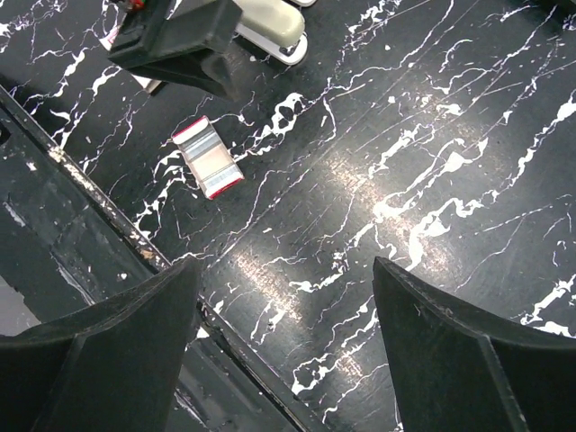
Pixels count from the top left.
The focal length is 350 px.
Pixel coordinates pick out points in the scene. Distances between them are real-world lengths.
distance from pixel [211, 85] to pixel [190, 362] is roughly 25.6 centimeters
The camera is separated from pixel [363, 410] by 32.3 centimeters.
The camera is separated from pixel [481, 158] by 31.5 centimeters.
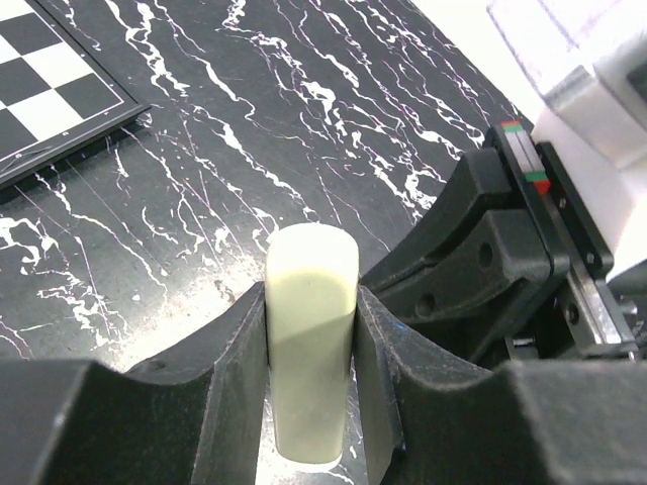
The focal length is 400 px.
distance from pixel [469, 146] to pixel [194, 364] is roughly 49.0 centimeters
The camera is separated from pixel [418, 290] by 14.6 centimeters.
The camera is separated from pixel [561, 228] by 11.5 centimeters.
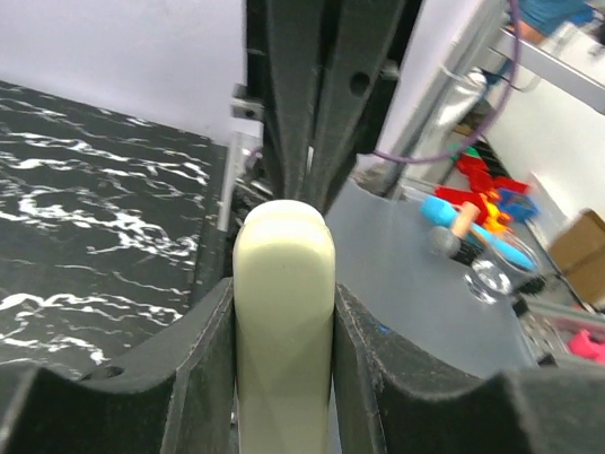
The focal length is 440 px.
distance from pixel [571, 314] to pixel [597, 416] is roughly 86.3 centimeters
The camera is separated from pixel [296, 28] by 16.7 centimeters.
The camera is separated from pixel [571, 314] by 76.2 centimeters.
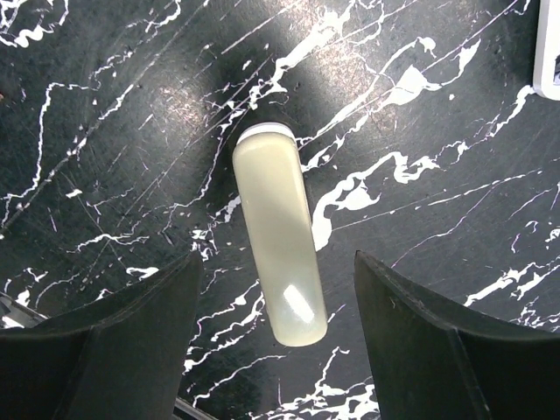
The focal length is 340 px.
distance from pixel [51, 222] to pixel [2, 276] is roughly 5.4 centimeters
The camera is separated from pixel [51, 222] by 19.1 centimeters.
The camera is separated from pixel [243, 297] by 21.9 centimeters.
